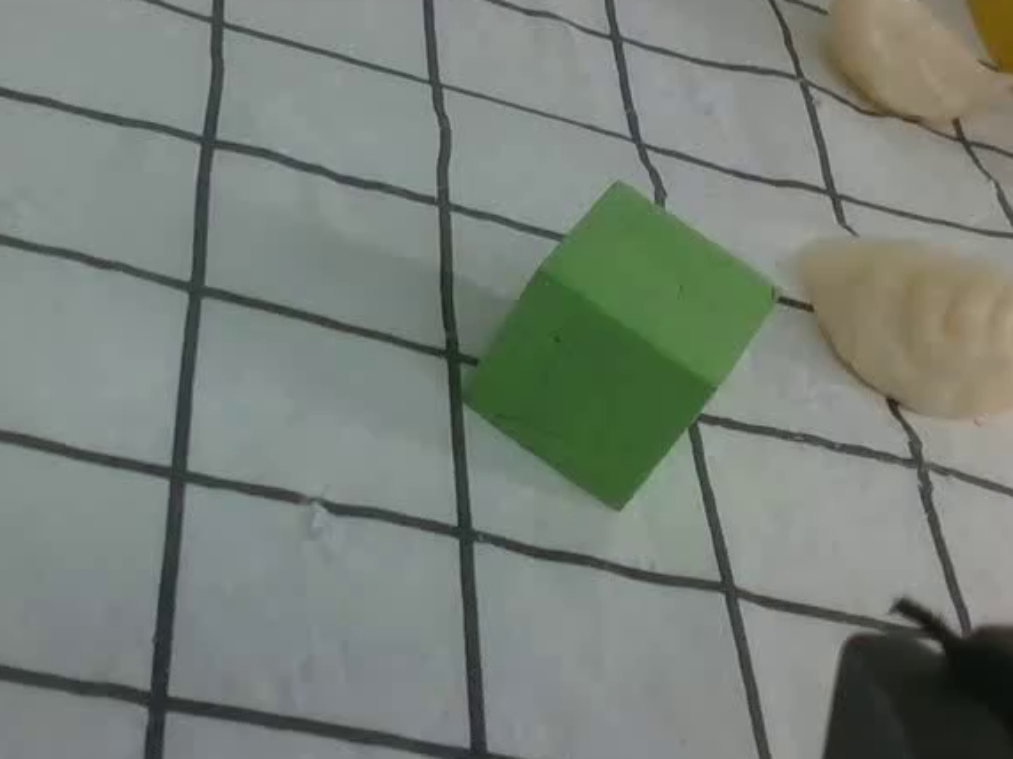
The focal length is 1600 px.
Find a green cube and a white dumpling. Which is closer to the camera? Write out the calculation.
Green cube: at (641, 307), depth ≈ 26.1 cm
White dumpling: at (950, 330), depth ≈ 31.9 cm
Comparison: 26.1 < 31.9
Closer to the camera: green cube
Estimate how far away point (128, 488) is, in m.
0.246
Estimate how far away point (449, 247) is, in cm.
31.0
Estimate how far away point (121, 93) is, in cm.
30.7
